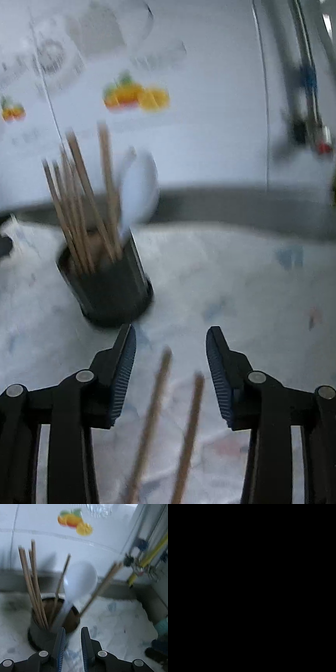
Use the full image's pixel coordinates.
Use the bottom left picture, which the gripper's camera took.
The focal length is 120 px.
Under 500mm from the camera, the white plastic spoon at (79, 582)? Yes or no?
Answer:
Yes.
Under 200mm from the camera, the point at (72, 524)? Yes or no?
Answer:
No.
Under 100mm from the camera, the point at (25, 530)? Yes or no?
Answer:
No.
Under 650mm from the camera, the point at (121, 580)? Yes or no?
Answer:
Yes.
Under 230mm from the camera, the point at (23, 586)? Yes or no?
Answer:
No.
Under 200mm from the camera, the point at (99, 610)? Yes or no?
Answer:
No.
